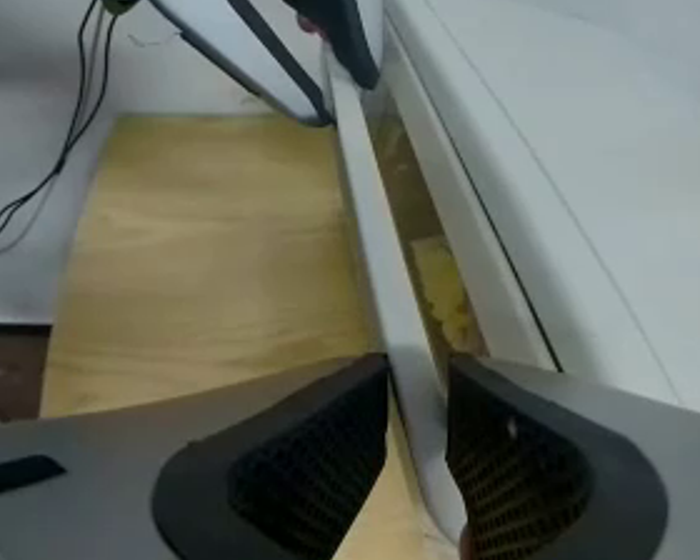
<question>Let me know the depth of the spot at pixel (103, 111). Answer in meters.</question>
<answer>0.46 meters.</answer>
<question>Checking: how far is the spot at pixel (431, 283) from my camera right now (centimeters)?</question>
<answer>It's roughly 29 centimeters from the lens.</answer>
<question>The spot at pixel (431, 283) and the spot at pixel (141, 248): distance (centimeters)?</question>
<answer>Roughly 30 centimeters.</answer>
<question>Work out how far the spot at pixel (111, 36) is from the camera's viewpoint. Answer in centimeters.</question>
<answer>That's 37 centimeters.</answer>
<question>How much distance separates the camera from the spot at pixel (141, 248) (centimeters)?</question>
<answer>39 centimeters from the camera.</answer>
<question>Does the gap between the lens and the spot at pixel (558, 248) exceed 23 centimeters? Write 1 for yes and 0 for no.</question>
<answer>0</answer>
